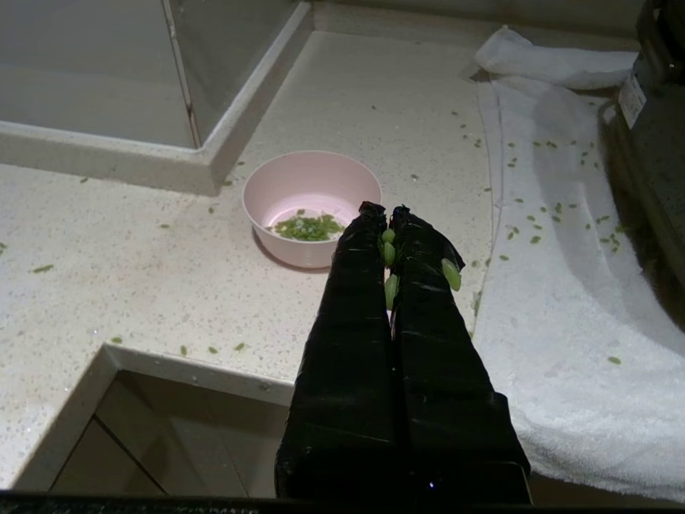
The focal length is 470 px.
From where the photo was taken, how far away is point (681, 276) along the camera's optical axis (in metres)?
0.354

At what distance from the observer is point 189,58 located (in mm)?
384

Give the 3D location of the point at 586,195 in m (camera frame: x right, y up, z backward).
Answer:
(0.245, 0.062, -0.466)

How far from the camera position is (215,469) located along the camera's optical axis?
22.72 inches

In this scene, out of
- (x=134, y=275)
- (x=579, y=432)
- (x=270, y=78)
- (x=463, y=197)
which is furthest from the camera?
(x=270, y=78)

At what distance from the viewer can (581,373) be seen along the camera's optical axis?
0.333 metres

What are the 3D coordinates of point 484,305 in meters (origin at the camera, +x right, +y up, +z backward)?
(0.114, -0.040, -0.373)

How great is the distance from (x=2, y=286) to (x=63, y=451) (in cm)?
14.9

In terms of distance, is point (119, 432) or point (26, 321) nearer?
point (26, 321)

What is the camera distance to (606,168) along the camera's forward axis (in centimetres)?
49.6

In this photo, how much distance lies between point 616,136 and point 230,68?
1.327 ft

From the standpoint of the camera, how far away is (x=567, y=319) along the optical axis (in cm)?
36.6

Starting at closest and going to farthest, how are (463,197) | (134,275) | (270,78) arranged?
(134,275)
(463,197)
(270,78)

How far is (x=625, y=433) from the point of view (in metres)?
0.304

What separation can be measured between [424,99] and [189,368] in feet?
1.422

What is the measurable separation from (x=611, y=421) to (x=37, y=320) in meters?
0.421

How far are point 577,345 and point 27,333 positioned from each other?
415 millimetres

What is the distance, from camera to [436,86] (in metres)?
0.610

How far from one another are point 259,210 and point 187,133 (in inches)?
3.79

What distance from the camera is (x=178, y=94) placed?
15.38 inches

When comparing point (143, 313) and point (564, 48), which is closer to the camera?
point (143, 313)

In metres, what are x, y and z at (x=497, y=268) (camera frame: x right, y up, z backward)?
(0.134, -0.010, -0.399)

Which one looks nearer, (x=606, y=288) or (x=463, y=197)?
(x=606, y=288)
